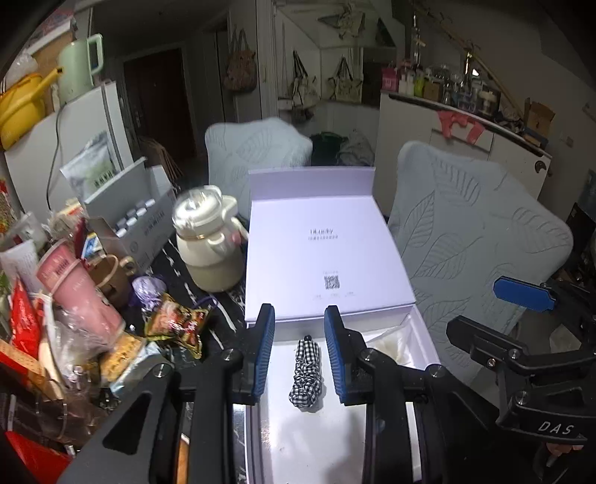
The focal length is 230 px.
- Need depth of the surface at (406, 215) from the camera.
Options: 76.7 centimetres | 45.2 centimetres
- 45.2 centimetres
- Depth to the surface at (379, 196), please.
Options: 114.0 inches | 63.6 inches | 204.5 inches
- 63.6 inches
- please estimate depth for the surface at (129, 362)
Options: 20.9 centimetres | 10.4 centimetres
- 20.9 centimetres
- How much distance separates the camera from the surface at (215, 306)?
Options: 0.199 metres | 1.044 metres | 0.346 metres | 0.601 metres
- 0.346 metres
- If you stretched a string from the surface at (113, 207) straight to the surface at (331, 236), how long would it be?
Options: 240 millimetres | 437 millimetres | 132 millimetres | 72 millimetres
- 437 millimetres
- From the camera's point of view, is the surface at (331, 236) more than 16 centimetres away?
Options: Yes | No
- Yes
